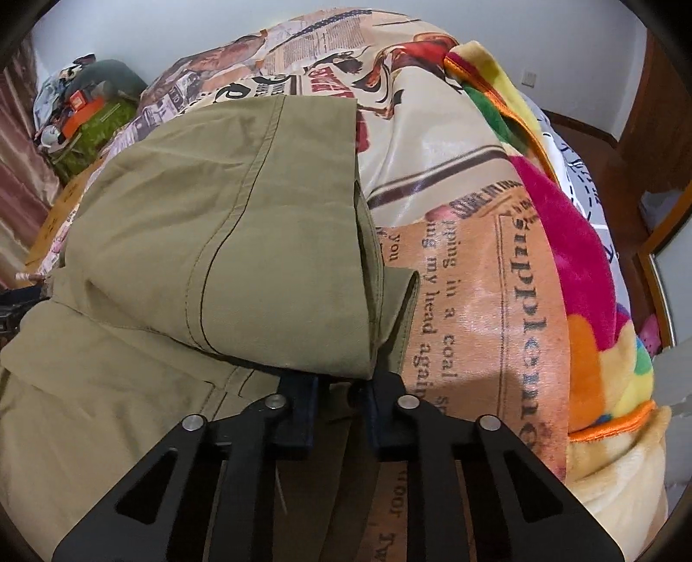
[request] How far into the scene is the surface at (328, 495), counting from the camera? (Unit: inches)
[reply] It's 3.4 in away.
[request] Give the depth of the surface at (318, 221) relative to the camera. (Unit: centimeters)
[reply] The camera is 12.4 cm from the surface at (318, 221).
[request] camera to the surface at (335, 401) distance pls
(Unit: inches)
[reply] About 3.9 in from the camera.
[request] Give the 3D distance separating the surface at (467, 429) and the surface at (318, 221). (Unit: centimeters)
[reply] About 10.7 cm, straight-line.
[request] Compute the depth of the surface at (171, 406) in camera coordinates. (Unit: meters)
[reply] Maybe 0.099 m.
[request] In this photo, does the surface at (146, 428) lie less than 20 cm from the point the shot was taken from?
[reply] Yes
